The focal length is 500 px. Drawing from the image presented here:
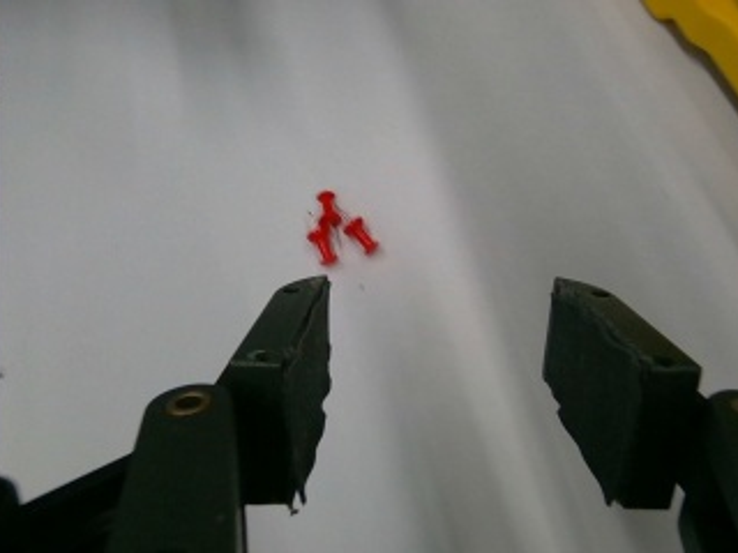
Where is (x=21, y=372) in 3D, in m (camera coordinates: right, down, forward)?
(-0.121, 0.034, 0.180)

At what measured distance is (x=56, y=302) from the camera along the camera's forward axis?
190 millimetres

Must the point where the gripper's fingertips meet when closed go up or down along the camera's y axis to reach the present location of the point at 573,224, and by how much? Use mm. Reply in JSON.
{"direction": "up", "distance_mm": 27}

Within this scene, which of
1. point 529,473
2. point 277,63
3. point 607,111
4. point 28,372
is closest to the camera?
point 529,473

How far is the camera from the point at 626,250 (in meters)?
0.185

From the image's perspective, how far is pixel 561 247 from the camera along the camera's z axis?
0.614 ft

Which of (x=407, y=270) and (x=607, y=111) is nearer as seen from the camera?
(x=407, y=270)

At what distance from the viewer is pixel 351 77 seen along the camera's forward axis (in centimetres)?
22.7

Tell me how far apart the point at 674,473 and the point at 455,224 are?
133 mm

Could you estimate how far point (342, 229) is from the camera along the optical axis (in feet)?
0.641

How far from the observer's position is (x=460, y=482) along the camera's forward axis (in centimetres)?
15.7

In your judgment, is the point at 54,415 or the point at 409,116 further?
the point at 409,116

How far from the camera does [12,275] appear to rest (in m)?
0.195

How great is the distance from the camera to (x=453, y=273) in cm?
18.5

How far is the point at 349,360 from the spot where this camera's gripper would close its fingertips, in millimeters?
70

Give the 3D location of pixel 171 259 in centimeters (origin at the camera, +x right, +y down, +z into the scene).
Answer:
(-7.5, -0.7, 19.4)

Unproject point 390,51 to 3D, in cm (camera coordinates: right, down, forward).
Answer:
(1.0, -10.5, 23.2)

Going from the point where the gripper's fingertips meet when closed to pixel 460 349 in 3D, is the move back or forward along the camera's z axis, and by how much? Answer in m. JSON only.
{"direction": "forward", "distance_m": 0.062}

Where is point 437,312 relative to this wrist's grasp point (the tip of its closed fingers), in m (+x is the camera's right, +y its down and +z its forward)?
(0.011, 0.006, 0.068)

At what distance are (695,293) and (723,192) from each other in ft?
0.159

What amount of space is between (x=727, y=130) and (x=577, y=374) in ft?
0.602

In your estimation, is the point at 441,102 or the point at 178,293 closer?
the point at 178,293

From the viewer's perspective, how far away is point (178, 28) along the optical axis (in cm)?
24.5

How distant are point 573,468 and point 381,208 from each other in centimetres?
11.5

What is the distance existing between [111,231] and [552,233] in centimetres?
17.2

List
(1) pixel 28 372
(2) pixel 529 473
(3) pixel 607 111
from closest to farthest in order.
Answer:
(2) pixel 529 473
(1) pixel 28 372
(3) pixel 607 111

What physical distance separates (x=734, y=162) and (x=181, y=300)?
226mm
